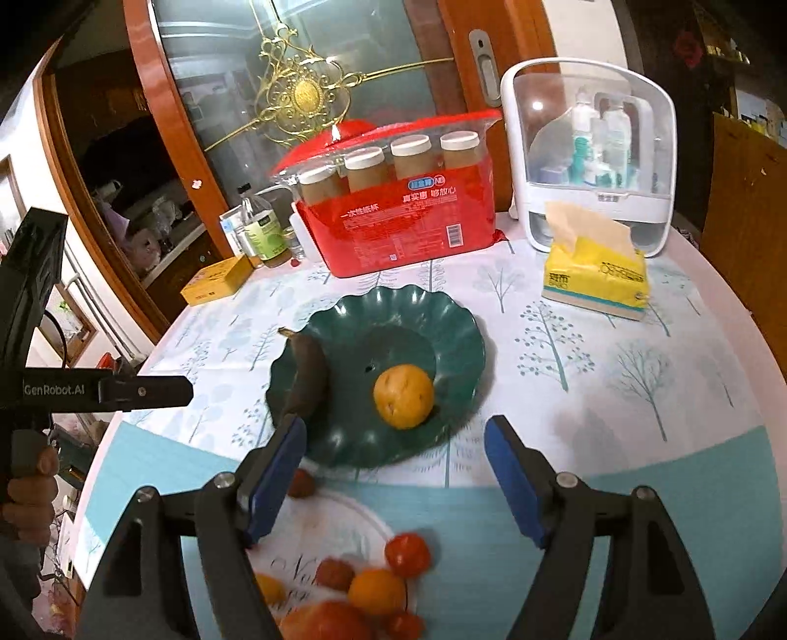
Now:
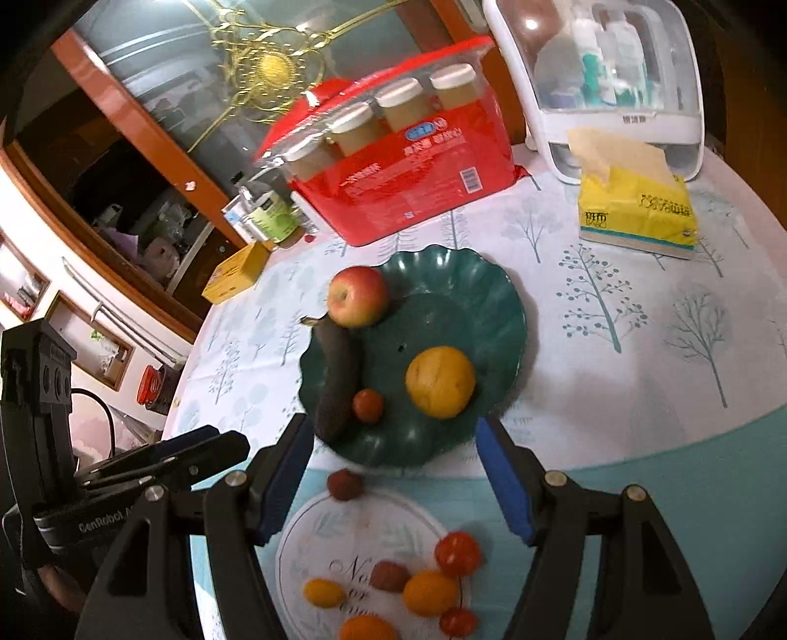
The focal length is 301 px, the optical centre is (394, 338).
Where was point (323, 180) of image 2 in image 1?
[326, 208]
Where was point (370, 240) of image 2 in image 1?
[352, 274]
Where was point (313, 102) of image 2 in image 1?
[335, 136]
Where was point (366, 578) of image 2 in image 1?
[309, 577]
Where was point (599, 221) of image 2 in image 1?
[561, 282]
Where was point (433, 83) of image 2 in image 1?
[441, 143]
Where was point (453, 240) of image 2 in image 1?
[429, 285]
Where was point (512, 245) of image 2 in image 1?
[481, 296]
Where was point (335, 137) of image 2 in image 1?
[346, 172]
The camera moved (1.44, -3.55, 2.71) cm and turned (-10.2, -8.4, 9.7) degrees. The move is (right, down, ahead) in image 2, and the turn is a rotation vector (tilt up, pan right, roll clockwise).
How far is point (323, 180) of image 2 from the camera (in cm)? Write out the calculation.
Same point in image 1: (326, 208)
Lens distortion: too large to triangulate
Depth by eye: about 33.0 cm
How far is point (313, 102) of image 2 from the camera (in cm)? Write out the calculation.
Same point in image 1: (335, 136)
Lens distortion: too large to triangulate
Depth by eye: about 27.7 cm
